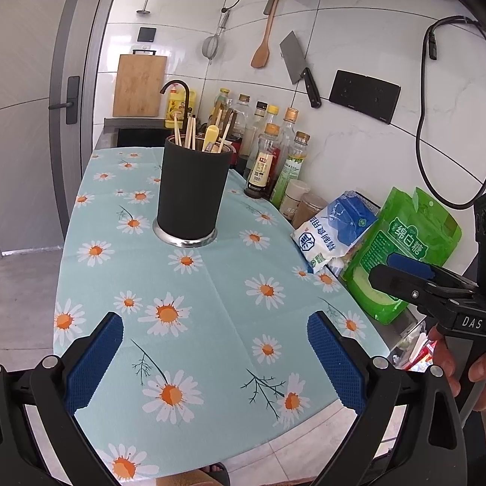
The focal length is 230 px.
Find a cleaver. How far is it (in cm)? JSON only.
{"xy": [293, 64], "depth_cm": 46.9}
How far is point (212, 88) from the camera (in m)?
0.981
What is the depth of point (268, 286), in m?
0.357
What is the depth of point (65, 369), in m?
0.062
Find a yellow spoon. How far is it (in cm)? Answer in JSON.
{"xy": [212, 132], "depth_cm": 28.4}
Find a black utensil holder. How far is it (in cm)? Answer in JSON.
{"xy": [193, 176], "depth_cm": 31.9}
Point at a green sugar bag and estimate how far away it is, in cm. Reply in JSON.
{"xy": [401, 223], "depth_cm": 29.5}
